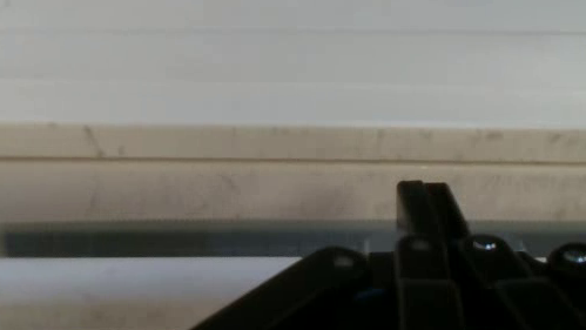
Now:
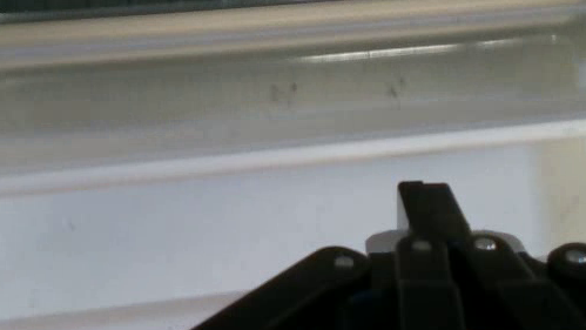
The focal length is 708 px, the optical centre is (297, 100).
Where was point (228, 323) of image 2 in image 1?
on the gripper
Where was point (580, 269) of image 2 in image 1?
on the gripper
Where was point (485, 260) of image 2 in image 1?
on the gripper
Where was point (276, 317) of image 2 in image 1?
on the gripper
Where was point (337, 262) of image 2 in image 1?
on the gripper
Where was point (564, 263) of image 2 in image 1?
on the gripper
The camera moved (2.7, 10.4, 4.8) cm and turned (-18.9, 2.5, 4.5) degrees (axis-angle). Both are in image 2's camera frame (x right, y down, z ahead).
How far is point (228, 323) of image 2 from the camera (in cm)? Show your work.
Match in image 1: it moves with the camera, so can't triangulate
Estimated depth ≈ 11.5 cm
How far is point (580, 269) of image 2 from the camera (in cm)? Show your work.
Match in image 1: it moves with the camera, so can't triangulate
Estimated depth ≈ 13.3 cm
